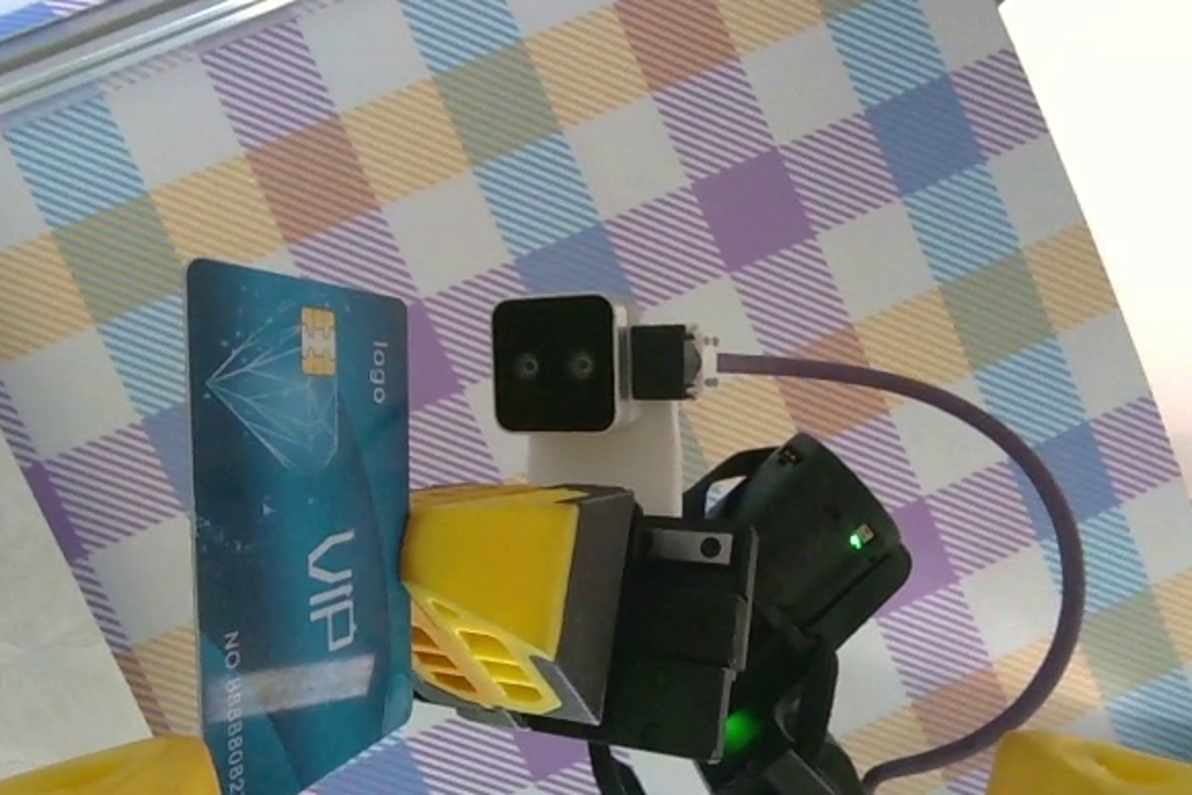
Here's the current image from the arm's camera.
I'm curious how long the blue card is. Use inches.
close to 3.3 inches
